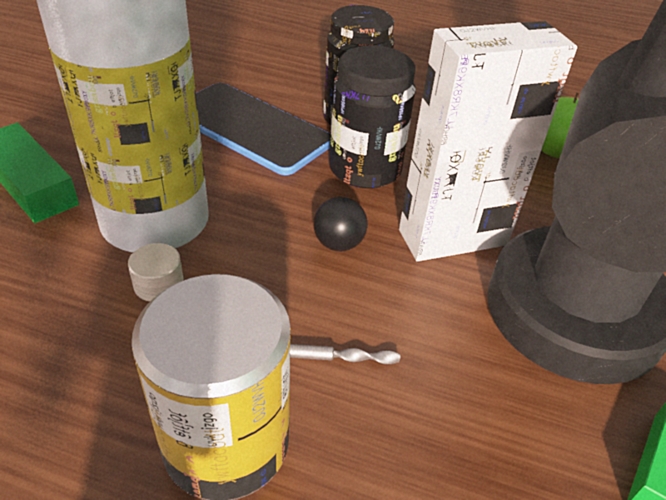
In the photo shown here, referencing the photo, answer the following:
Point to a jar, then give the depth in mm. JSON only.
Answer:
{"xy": [371, 115], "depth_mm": 491}

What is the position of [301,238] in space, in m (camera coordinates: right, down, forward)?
(-0.025, -0.009, 0.497)

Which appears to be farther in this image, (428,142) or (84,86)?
(428,142)

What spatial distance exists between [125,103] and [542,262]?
29.5 centimetres

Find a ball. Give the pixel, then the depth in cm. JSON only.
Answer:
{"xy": [340, 223], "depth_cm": 45.9}

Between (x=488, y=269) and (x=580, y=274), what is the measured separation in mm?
103

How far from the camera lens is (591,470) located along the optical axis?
0.365m

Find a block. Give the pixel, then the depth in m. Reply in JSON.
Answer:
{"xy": [33, 175], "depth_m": 0.492}

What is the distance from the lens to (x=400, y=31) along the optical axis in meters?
0.794

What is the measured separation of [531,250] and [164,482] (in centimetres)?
29.4

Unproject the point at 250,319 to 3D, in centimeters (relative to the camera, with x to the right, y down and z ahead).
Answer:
(-4.0, 3.3, 29.2)

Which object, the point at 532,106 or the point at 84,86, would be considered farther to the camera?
the point at 532,106

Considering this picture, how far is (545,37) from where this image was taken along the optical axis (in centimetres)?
39.2

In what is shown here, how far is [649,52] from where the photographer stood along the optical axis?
0.306m

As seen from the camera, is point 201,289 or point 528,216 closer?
point 201,289

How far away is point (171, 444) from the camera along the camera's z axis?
0.997ft

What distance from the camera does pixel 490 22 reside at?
830 mm

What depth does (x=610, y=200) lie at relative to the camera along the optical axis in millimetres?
327

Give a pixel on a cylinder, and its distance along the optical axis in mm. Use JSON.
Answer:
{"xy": [154, 269], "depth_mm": 427}

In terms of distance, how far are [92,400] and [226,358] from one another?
0.152 meters

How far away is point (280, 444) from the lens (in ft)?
1.091
